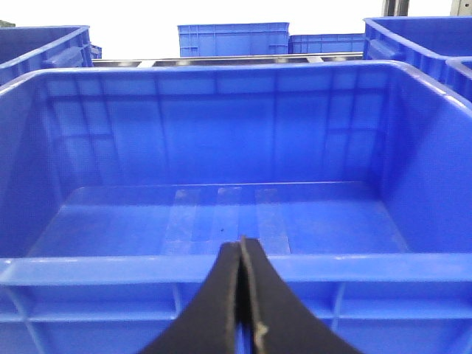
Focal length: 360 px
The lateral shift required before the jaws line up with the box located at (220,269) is 0.6 cm to the left.
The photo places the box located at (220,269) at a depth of 9.3 cm.
